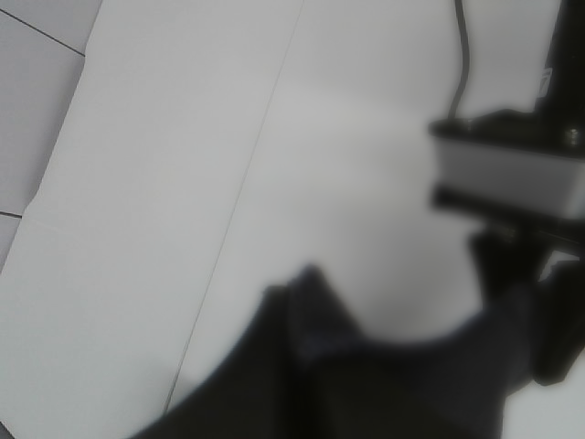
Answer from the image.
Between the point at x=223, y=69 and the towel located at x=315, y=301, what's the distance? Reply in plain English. Somewhere around 74.7 cm.
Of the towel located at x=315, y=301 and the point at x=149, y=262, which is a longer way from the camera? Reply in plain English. The point at x=149, y=262 lies farther out.
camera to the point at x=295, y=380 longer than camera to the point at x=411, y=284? no
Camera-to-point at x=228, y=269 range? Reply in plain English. That's 69.0 cm.
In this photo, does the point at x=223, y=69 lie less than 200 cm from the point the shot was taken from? yes
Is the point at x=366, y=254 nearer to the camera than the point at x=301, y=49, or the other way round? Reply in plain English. That's the point at x=366, y=254.
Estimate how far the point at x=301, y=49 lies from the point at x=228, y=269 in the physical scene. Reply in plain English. Estimated: 36.1 cm.
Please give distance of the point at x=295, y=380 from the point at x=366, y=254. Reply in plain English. Best guess: 49.5 cm.
